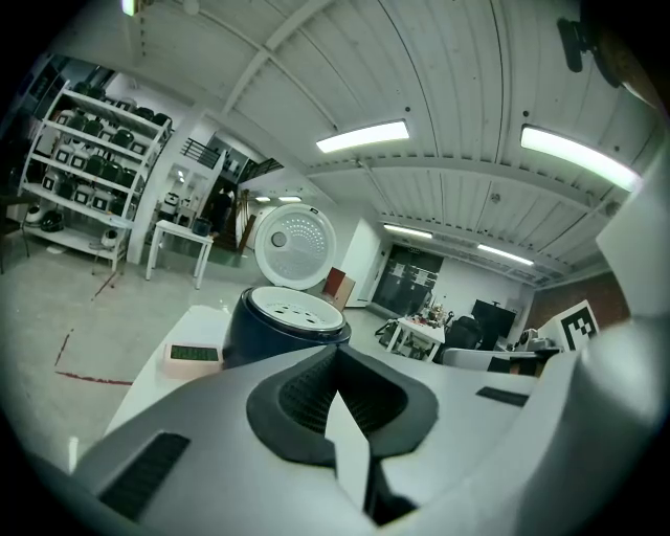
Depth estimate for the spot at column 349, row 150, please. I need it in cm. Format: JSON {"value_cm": 219.1}
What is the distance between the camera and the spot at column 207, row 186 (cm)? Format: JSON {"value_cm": 343.2}
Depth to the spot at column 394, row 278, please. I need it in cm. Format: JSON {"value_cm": 494.9}
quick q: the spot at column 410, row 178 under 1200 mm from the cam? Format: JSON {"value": false}
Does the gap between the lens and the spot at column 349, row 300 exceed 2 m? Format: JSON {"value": true}
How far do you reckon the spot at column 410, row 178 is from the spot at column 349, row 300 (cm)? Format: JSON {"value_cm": 321.0}
